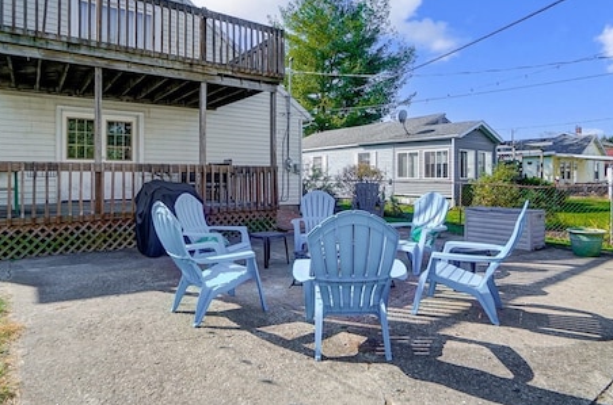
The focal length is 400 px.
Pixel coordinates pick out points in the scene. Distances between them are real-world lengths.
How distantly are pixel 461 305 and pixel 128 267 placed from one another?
426 centimetres

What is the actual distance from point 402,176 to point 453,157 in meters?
2.72

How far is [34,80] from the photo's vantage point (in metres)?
7.40

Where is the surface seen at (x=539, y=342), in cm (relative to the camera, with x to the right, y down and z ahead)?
(180, 108, 325)

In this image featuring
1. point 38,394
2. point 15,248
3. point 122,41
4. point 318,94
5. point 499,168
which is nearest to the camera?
point 38,394

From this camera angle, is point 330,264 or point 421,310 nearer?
point 330,264

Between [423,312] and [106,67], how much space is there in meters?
6.15

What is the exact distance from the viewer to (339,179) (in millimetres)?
15459

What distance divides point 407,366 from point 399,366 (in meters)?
0.05

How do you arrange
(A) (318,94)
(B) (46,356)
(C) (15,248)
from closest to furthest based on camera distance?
(B) (46,356) < (C) (15,248) < (A) (318,94)

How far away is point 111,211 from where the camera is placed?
21.8ft

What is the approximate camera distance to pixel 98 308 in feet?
12.6

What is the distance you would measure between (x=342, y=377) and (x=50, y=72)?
293 inches

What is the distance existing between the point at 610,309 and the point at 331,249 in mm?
3127

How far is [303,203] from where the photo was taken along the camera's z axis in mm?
5870

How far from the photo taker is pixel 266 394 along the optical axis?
242 centimetres

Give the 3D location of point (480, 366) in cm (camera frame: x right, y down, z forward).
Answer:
(117, 110, 281)

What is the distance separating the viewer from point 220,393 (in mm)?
2412

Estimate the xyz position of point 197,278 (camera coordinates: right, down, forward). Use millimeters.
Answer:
(-930, 634, 3397)

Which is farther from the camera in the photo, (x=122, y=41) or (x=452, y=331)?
(x=122, y=41)

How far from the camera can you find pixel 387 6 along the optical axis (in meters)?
23.1

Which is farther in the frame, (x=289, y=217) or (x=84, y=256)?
(x=289, y=217)

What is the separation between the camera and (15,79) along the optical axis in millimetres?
7233
